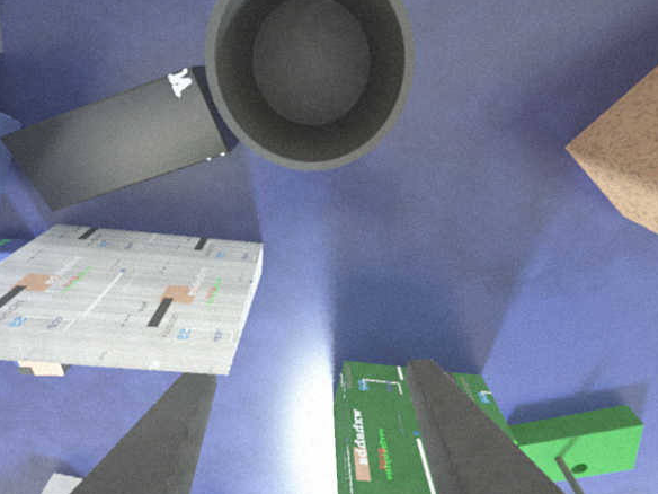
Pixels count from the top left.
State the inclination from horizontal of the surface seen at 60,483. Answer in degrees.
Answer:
90
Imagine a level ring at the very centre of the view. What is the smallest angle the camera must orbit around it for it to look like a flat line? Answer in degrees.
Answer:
61
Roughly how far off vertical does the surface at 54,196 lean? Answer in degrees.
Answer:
90
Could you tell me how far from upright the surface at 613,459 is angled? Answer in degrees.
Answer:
90
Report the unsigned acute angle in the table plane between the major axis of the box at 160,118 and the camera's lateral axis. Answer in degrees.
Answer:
17
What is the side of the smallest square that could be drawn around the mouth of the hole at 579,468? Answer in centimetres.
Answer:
1.1
